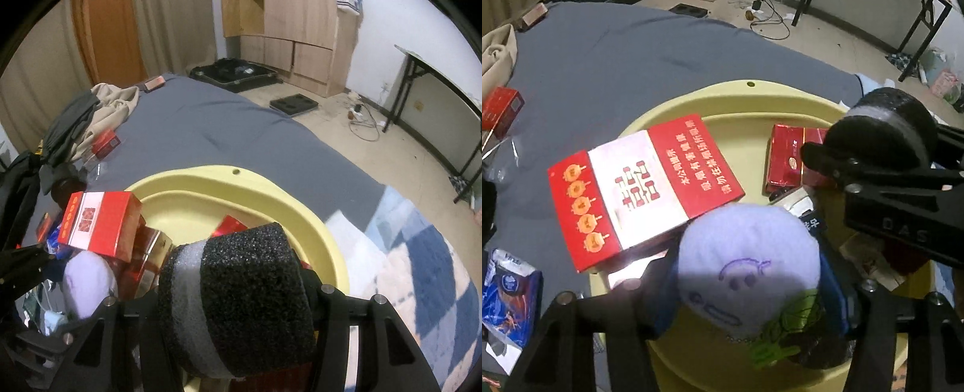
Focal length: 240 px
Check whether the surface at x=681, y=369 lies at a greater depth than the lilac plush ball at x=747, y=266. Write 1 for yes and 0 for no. 1
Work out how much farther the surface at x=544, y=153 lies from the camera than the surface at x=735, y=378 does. Roughly 0.048 m
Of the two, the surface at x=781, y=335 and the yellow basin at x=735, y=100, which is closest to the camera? The surface at x=781, y=335
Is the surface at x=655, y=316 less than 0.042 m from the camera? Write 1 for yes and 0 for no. 0
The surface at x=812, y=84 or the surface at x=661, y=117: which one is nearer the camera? The surface at x=661, y=117
